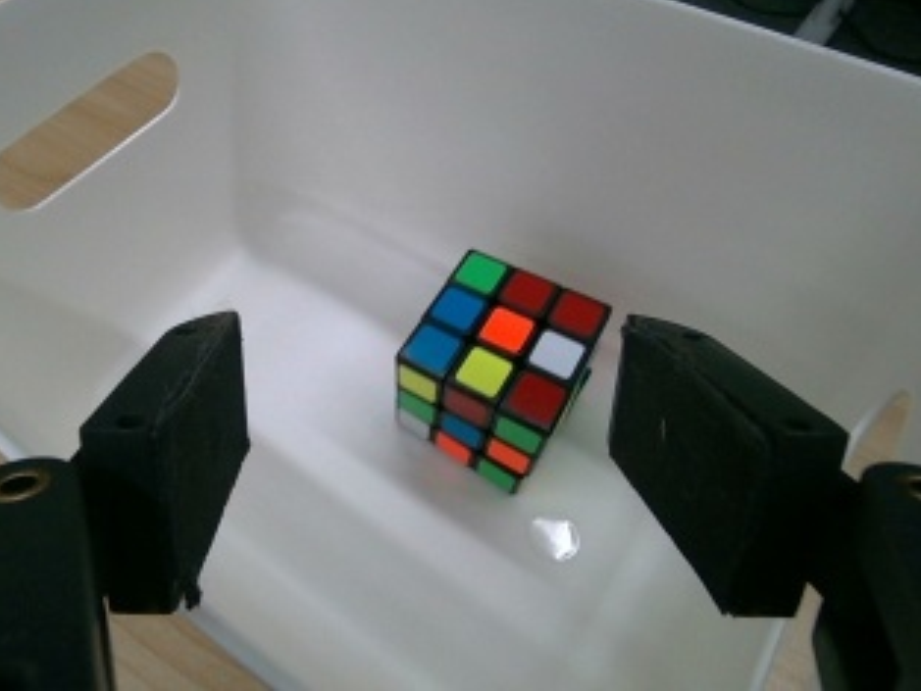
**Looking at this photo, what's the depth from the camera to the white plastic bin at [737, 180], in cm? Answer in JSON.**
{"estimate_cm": 18.9}

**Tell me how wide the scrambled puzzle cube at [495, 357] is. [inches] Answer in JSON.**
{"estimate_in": 2.2}

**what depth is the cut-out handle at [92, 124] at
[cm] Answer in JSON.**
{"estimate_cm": 38.7}

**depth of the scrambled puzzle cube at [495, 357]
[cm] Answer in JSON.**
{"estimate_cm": 21.3}

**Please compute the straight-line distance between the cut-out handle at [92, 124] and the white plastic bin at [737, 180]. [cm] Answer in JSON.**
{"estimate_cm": 35.3}

